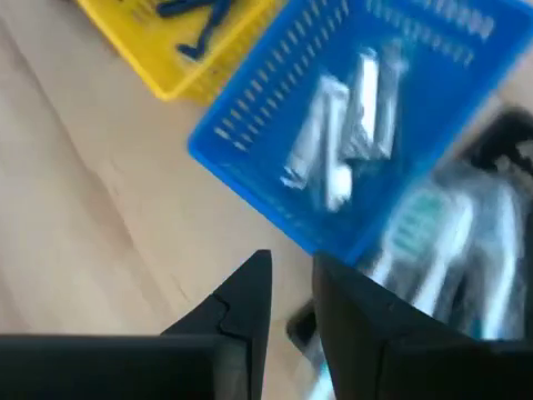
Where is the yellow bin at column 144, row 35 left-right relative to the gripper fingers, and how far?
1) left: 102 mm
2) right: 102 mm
1

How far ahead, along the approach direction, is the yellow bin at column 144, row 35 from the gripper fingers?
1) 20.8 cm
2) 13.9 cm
1

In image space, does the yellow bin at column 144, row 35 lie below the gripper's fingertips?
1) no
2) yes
1

